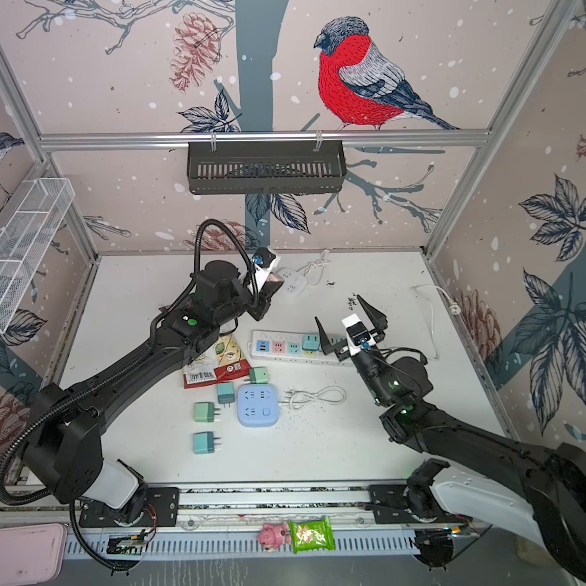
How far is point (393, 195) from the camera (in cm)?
111.8
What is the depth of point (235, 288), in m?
0.606
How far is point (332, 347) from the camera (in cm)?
69.5
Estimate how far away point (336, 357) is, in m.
0.699
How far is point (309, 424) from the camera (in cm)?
86.1
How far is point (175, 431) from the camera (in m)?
0.858
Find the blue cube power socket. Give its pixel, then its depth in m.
(258, 406), 0.891 m
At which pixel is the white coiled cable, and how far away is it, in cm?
(330, 393), 90.5 cm
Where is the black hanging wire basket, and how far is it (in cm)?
(213, 167), 95.6 cm
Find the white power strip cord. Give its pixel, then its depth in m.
(455, 308), 1.105 m
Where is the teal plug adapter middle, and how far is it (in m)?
(225, 391), 0.901 m
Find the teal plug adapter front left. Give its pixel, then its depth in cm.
(205, 439), 81.9 cm
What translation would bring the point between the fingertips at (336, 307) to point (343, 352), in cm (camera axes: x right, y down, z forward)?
-0.3, 8.3, -6.1
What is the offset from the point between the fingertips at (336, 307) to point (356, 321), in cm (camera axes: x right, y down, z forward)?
0.3, 1.6, -12.2
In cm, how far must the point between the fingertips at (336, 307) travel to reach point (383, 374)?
17.2
